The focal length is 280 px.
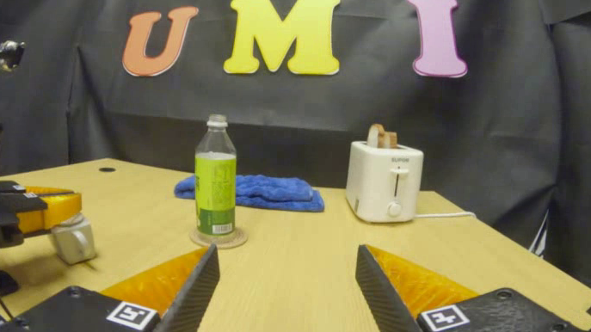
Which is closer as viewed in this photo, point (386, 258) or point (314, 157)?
point (386, 258)

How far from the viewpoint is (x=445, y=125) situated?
0.69 metres

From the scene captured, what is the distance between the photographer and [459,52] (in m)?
0.63

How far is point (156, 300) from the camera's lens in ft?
0.30

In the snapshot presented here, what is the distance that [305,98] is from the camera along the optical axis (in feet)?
2.53

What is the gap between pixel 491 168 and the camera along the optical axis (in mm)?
670

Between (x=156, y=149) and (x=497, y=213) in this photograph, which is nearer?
(x=497, y=213)

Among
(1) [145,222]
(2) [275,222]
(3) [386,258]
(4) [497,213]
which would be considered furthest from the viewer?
(4) [497,213]

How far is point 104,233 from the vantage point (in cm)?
36.4

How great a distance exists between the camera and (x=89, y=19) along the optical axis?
869mm

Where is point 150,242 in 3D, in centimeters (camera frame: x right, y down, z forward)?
(-21.5, 13.9, 36.4)

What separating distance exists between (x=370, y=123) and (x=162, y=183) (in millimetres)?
618

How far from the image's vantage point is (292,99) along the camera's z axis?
781 millimetres

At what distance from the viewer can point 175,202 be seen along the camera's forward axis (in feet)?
1.88

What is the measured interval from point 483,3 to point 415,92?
1.441 ft

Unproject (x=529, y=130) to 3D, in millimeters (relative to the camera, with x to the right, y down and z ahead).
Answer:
(710, -89, 606)

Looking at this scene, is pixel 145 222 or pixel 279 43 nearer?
pixel 145 222

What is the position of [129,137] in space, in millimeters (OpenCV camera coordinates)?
(-636, -105, 918)

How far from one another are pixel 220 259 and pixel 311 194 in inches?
12.56

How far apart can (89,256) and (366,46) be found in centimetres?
83.7

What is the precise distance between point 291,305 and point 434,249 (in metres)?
0.27

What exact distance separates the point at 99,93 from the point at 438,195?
1.32m

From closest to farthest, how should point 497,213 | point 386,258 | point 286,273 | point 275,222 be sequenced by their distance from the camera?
1. point 386,258
2. point 286,273
3. point 275,222
4. point 497,213
